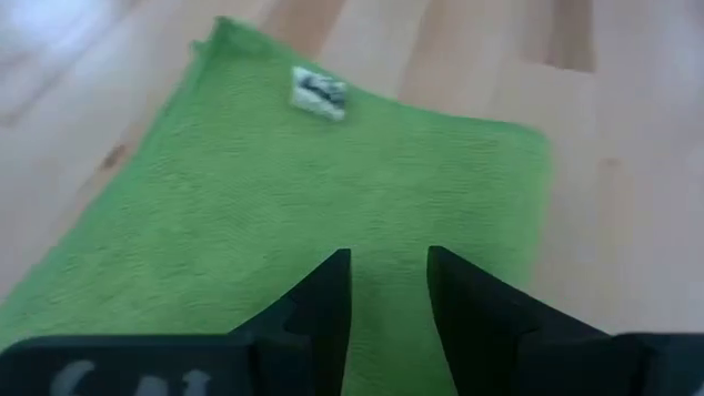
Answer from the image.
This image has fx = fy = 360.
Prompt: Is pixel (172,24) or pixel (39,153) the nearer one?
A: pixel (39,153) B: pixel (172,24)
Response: A

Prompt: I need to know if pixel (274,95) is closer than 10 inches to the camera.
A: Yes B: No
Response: A

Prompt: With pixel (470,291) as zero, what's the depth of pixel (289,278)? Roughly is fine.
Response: 2 inches

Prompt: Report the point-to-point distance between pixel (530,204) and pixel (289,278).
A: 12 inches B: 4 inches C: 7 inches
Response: B

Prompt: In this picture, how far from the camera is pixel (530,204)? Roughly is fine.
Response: 5 inches

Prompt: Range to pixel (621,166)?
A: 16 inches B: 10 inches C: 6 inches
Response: C

